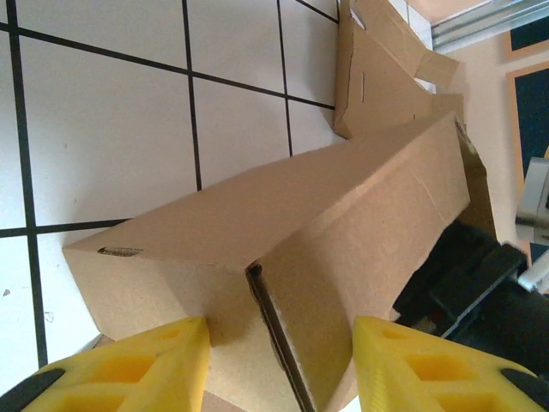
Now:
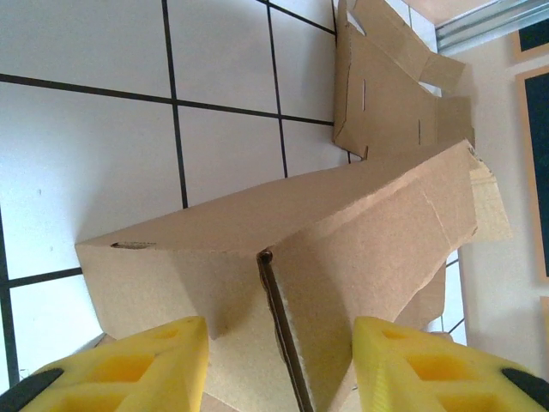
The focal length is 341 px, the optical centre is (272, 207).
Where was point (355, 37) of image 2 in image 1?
[356, 30]
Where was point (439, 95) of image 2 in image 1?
[434, 92]
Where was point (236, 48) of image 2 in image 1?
[247, 29]
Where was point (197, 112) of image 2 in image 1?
[212, 86]
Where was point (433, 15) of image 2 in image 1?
[429, 13]
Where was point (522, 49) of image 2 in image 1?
[513, 48]
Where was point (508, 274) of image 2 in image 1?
hidden
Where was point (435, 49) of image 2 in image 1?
[430, 46]
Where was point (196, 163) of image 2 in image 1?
[209, 134]
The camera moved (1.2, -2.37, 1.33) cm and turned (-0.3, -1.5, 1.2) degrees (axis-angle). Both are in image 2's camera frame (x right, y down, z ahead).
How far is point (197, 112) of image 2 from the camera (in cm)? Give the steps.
Match in image 1: (212, 86)
Lens distortion: small
Without the rotation = (212, 86) rotated by (0.3, 1.5, -1.2) degrees = (219, 86)
Shift in y = 86 - 112 = -26 px
Pixels from centre = 86 - 207 = -121 px
Depth = (focal length × move down - pixels from centre × move ahead) / shift = (341 × (-2.37) - (-121) × 1.33) / (-26) = (-808.17 - (-160.93)) / (-26) = -647.24 / (-26) = 24.9 cm
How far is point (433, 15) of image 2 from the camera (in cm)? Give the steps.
Match in image 1: (429, 13)
Lens distortion: small
Without the rotation = (429, 13) rotated by (0.3, 1.5, -1.2) degrees = (436, 5)
Shift in y = 5 - 15 = -10 px
Pixels from centre = 5 - 207 = -202 px
Depth = (focal length × move down - pixels from centre × move ahead) / shift = (341 × (-2.37) - (-202) × 1.33) / (-10) = (-808.17 - (-268.66)) / (-10) = -539.51 / (-10) = 54.0 cm
